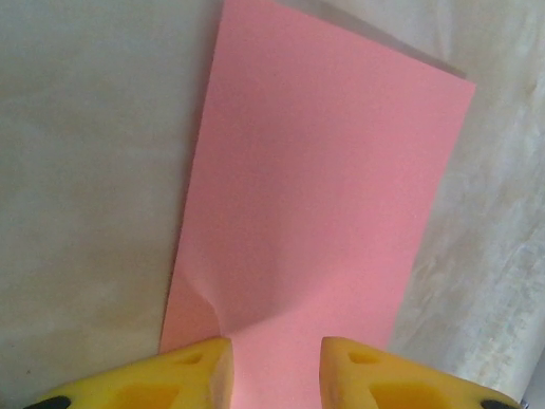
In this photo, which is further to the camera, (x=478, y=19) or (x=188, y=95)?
(x=478, y=19)

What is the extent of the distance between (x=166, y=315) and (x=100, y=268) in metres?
0.02

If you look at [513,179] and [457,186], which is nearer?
[457,186]

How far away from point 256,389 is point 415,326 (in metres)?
0.09

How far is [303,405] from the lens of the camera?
0.422 feet

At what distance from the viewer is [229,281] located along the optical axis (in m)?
0.09

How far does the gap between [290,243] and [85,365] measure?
4.9 cm

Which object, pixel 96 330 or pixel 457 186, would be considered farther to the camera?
pixel 457 186

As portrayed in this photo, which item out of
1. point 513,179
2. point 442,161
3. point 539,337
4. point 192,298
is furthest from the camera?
point 539,337

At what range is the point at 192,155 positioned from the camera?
0.07 metres

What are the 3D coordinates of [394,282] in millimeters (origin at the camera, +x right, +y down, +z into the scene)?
(42, 27, 143)

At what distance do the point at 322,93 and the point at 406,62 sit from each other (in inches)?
1.21

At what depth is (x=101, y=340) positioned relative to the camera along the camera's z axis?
0.228 ft

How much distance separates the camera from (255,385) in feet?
0.35

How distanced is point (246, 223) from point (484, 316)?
215 millimetres

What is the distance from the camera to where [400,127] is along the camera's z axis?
0.11 metres

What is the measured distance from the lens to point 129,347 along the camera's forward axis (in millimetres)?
74

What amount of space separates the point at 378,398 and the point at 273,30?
66 millimetres

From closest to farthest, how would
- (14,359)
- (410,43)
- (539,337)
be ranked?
(14,359) → (410,43) → (539,337)

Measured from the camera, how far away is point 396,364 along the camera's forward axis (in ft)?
0.25

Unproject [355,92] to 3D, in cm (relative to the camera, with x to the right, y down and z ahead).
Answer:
(1.9, -2.5, 9.4)

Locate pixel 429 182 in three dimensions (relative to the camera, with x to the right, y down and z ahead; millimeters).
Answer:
(51, -7, 135)

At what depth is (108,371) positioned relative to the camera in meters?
0.07
